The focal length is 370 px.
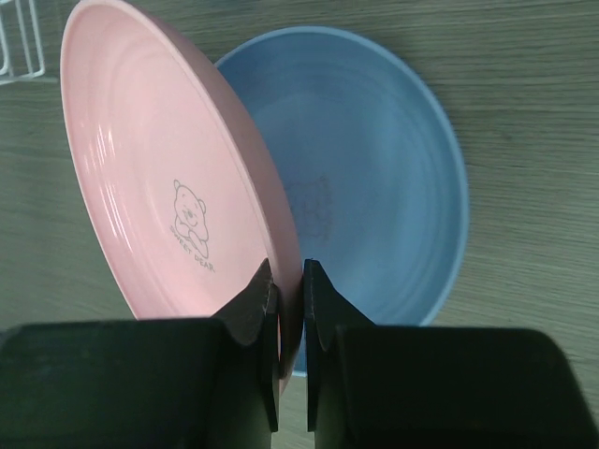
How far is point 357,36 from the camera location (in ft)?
0.574

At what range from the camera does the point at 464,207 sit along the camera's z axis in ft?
0.571

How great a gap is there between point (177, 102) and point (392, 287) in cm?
14.6

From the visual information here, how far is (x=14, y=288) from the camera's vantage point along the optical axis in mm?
421

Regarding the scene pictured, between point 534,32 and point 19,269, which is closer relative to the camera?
point 534,32

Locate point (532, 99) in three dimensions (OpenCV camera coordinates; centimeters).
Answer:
(12.0, -6.5, 18.9)

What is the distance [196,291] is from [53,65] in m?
0.275

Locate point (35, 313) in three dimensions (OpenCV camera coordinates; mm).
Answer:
(-303, 102, 413)

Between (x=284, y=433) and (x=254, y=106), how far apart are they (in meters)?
0.253

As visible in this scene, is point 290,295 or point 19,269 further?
point 19,269

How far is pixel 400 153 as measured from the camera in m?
0.198

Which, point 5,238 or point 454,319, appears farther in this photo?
point 5,238

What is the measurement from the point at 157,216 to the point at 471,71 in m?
0.194

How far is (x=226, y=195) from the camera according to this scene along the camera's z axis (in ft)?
0.528

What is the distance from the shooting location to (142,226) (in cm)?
22.6

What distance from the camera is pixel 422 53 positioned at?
0.207 meters

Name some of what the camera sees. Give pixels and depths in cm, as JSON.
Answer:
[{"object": "blue plate", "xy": [375, 178], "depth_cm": 20.8}]

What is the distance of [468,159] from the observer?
20.6 centimetres
